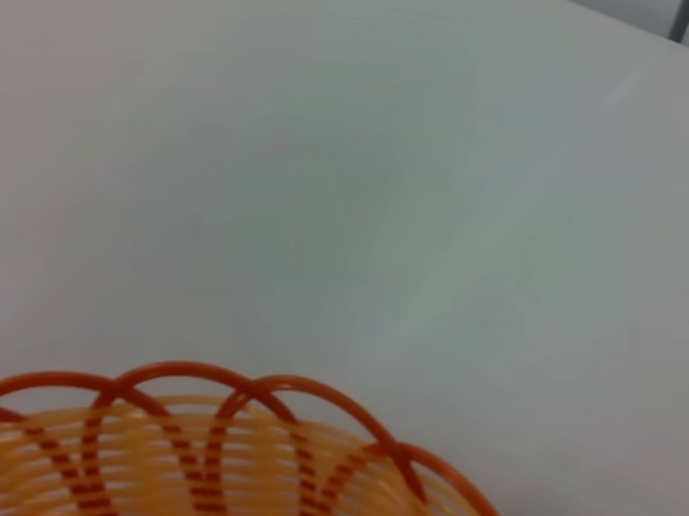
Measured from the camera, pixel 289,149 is 31 centimetres away.
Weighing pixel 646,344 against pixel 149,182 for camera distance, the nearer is pixel 646,344.
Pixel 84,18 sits 36 centimetres from the camera.
